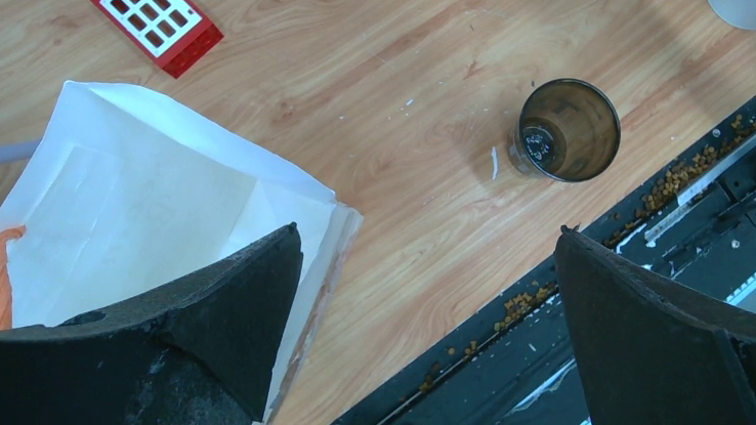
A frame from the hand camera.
**Tell me whether the cup near (563, 140) is left or right of the end effector. Answer in JSON.**
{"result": "right"}

**The white paper bag near (148, 163): nearer than 100 millimeters to the end effector's fingertips? Answer in JSON.**
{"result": false}

**Suppose you drive the end effector forward by 100 millimeters. Would you still come up short of the cup near (563, 140)? Answer in JSON.**
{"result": true}

